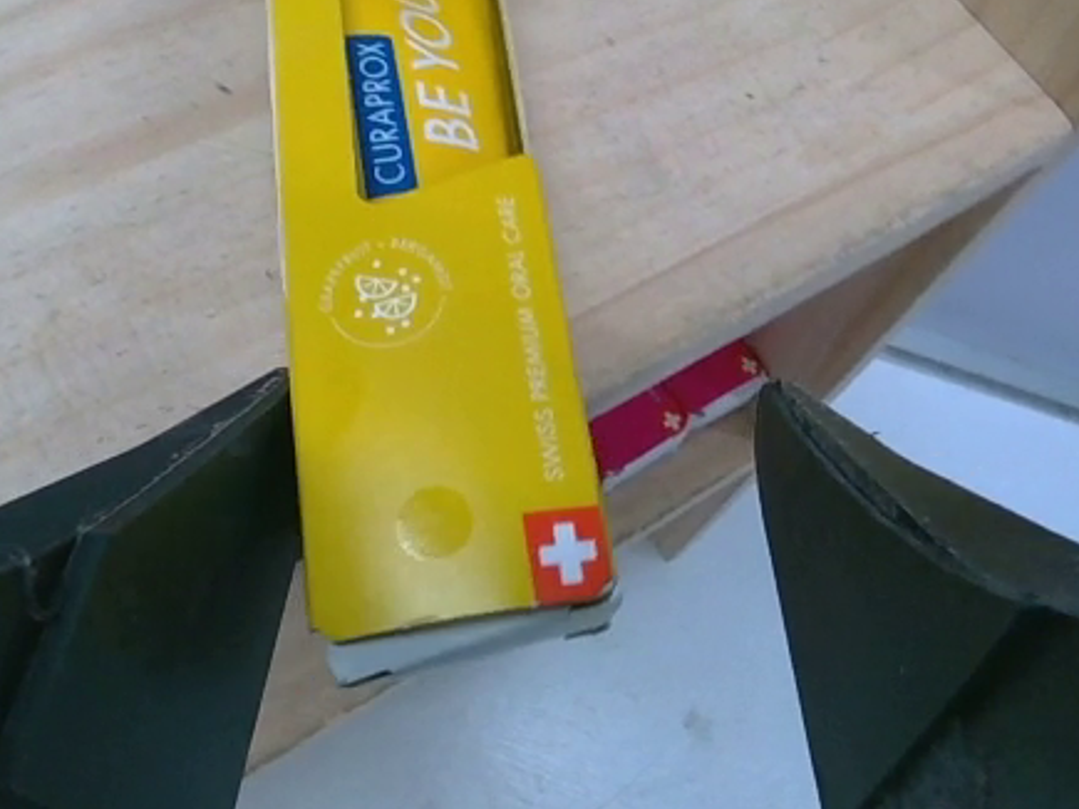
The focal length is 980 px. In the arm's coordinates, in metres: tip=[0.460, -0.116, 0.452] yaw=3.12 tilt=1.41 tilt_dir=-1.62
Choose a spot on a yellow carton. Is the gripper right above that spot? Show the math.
Yellow carton: at (455, 524)
Going straight down, the gripper lands at: (535, 401)
Gap right in the picture ≈ -0.010 m
Gap up in the picture ≈ -0.024 m
Picture right, in the arm's axes = (cos(yaw), sin(yaw)) = (cos(3.12), sin(3.12)) = (-1.000, 0.022)
Picture up, in the arm's axes = (-sin(yaw), cos(yaw)) = (-0.022, -1.000)
Move = gap right * picture right + gap up * picture up = -0.010 * (-1.000, 0.022) + (-0.024) * (-0.022, -1.000) = (0.011, 0.024) m
Target = tip + move = (0.460, -0.116) + (0.011, 0.024) = (0.471, -0.092) m
Length of the move = sqrt(0.011^2 + 0.024^2) = 0.026 m
Lined up (within 0.02 m)? 0.026 >= 0.02, so no
